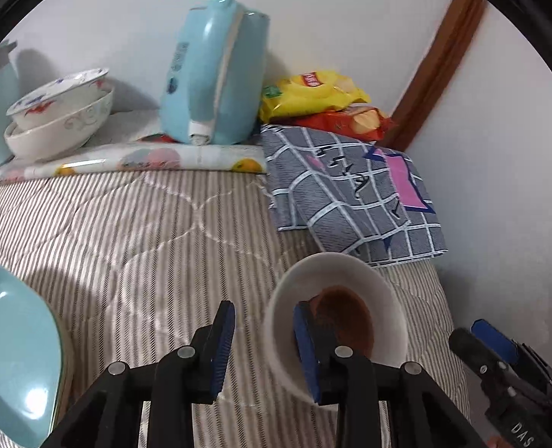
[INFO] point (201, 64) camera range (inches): 7
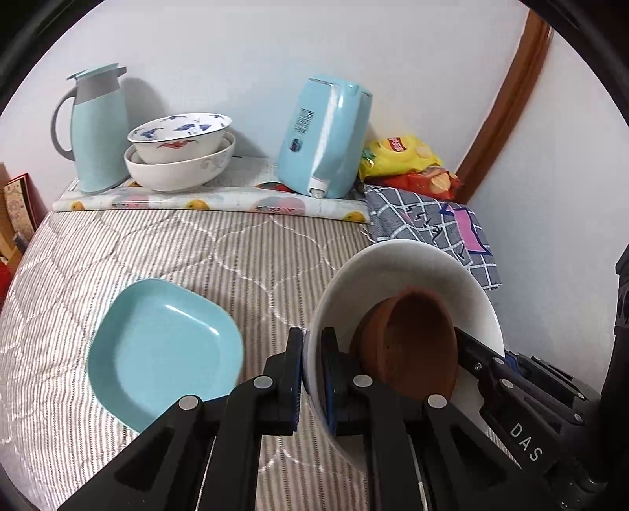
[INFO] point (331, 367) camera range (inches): 3
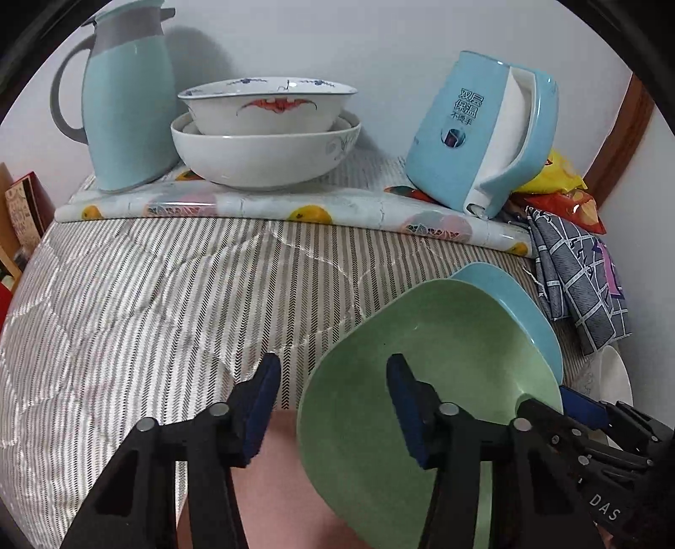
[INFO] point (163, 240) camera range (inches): 8
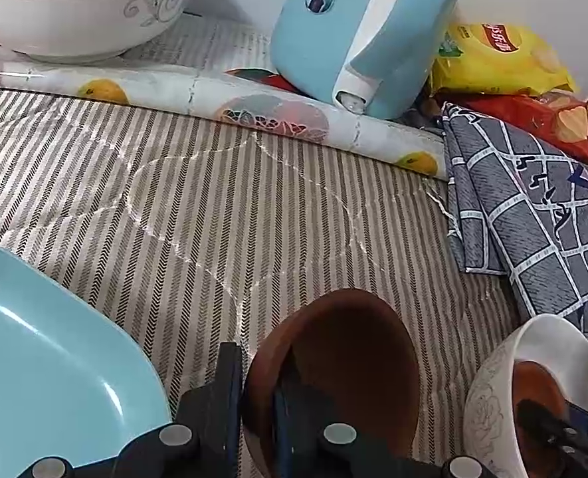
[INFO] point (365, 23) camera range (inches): 10
